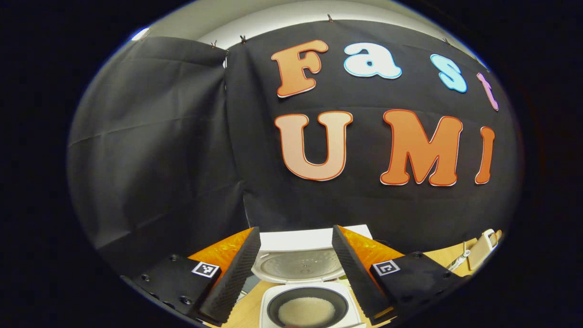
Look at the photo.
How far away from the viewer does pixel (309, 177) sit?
66.4 cm
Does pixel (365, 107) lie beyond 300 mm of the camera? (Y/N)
Y
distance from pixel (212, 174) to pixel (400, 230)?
94.4 cm
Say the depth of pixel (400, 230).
49.4 cm
